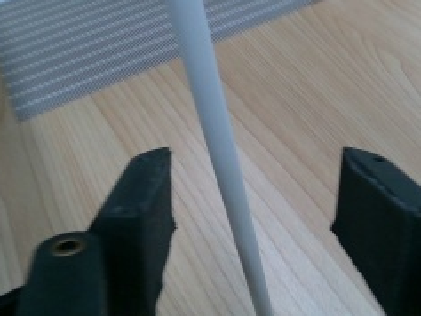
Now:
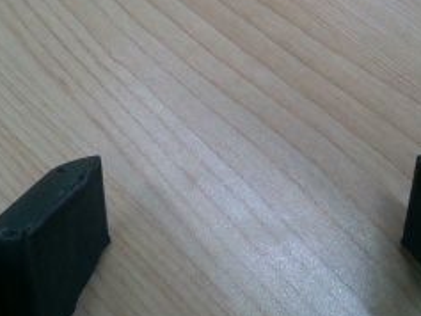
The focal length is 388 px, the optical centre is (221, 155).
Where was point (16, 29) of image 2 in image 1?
[191, 257]
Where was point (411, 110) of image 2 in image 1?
out of view
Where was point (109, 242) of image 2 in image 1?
on the gripper
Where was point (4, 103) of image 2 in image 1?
out of view
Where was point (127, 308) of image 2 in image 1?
out of view
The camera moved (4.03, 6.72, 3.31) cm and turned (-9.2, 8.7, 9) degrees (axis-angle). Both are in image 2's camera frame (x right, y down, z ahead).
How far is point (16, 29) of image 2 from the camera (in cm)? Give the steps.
Match in image 1: (191, 257)
Lens distortion: small
Without the rotation = (191, 257) rotated by (9.2, -8.7, -9) degrees = (144, 202)
Disparity in y = 202 − 29 = 173 px
Pixels from centre = 202 − 155 = 47 px
Depth = (focal length × move down − pixels from centre × move ahead) ÷ disparity = (388 × 6.72 − 47 × 3.31) ÷ 173 = (2607.36 − 155.57) ÷ 173 = 2451.79 ÷ 173 = 14.2 cm
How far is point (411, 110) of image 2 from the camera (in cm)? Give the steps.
Match in image 1: out of view, so can't triangulate
Depth ≈ 12.1 cm
